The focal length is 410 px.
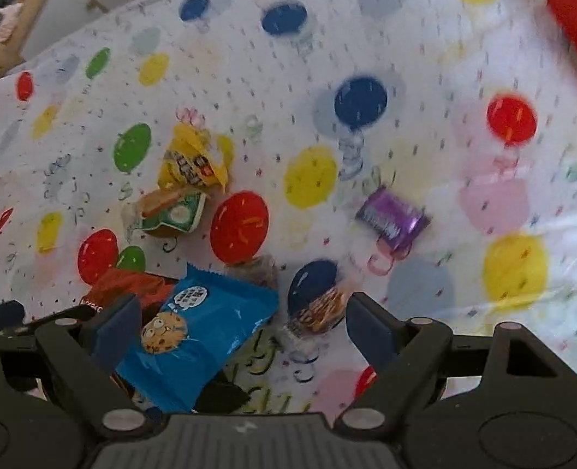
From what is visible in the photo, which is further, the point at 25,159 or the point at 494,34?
the point at 25,159

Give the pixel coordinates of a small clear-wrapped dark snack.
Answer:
[317,310]

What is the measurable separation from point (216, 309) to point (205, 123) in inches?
6.92

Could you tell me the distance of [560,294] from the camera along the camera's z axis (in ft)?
0.608

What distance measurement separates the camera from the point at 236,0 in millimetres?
368

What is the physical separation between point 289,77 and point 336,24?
6.6cm

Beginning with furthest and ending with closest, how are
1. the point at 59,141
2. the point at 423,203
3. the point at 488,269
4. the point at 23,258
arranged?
1. the point at 59,141
2. the point at 23,258
3. the point at 423,203
4. the point at 488,269

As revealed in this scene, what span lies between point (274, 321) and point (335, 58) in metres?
0.201

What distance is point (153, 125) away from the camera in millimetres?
341

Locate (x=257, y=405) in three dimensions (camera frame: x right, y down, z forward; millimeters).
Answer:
(-16, 100, 225)

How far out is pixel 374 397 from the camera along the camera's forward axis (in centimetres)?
6.6

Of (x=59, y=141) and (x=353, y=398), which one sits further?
(x=59, y=141)

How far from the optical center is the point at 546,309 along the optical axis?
186 mm

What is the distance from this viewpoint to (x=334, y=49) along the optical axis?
29.9 cm

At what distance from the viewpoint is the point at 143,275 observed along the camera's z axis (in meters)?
0.247

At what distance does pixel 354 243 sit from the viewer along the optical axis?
239mm

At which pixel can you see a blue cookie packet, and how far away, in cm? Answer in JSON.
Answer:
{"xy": [194, 330], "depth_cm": 19.3}

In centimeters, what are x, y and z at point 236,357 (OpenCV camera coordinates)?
(-3.1, 7.5, 23.9)

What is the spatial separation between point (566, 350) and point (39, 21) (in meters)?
0.853
